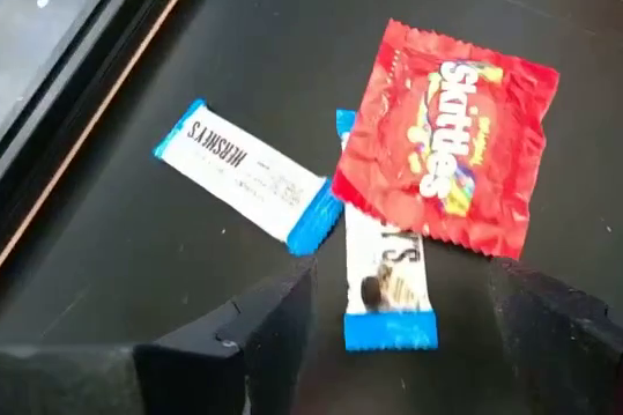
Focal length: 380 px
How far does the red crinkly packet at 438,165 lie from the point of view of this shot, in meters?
0.141 meters

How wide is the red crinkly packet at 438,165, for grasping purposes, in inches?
2.9 inches

